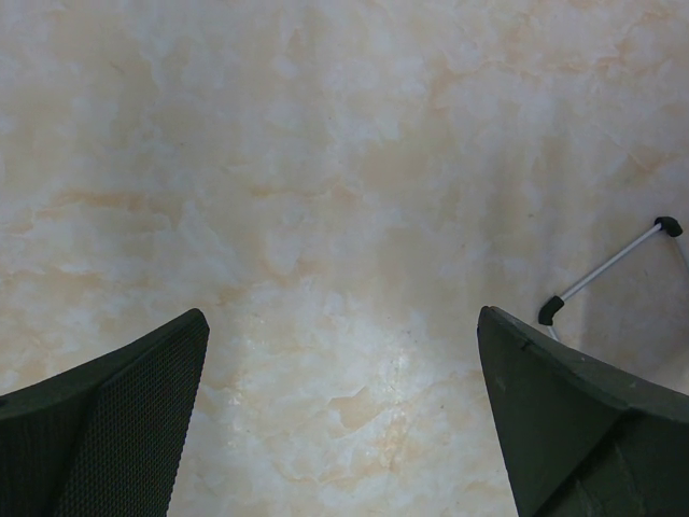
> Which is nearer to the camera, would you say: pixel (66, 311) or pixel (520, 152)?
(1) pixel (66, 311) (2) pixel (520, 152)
(1)
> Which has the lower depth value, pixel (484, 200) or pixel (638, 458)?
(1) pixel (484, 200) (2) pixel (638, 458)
(2)
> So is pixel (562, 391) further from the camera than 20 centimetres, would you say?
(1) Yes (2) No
(2)
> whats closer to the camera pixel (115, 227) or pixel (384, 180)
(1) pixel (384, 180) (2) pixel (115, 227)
(2)
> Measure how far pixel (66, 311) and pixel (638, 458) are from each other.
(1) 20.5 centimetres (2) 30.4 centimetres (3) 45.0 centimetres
(2)
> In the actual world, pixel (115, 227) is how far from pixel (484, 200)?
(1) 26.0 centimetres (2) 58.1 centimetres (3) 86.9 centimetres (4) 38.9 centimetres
(1)
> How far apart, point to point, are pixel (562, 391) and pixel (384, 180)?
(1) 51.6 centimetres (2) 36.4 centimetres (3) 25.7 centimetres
(3)
